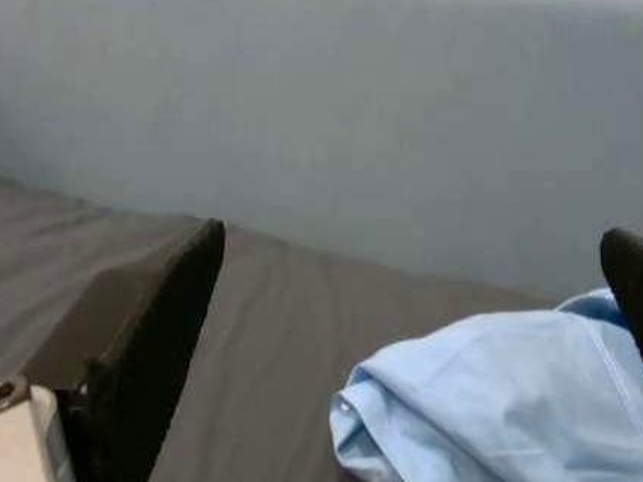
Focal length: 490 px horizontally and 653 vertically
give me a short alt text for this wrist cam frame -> Light blue garment between gripper fingers
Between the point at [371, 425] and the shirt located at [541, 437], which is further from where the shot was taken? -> The point at [371, 425].
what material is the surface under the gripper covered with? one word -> Fabric
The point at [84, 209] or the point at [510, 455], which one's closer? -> The point at [510, 455].
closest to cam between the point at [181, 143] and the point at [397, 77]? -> The point at [397, 77].
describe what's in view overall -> A crumpled light blue garment, likely a shirt, lies at the lower right on a wrinkled grey-brown fabric surface. Dark gripper fingers show at the left and right edges. Behind it all is a plain grey, wall-like background.
